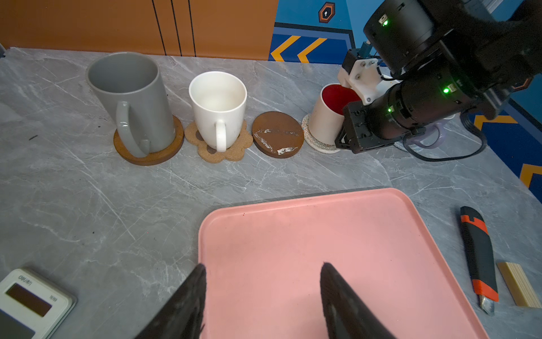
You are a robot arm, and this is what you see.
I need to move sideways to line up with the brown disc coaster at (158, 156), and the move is 17.2 cm left.
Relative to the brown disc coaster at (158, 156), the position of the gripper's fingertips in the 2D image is lower.
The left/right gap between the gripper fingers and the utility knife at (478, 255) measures 36.2 cm right.
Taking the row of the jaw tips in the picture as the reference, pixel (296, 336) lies below it.
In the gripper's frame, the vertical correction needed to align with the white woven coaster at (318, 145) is 5.3 cm down.
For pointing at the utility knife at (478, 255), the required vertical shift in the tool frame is down.
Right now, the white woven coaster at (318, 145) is 33.3 cm from the gripper tips.
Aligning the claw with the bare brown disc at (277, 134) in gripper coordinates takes 3.2 cm right and 3.2 cm down.
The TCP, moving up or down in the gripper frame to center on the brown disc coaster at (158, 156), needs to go 4.0 cm down.
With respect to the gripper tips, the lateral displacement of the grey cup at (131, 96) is 15.4 cm left.
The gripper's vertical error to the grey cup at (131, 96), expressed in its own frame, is 5.5 cm up.
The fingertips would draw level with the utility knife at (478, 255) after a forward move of 15.7 cm.
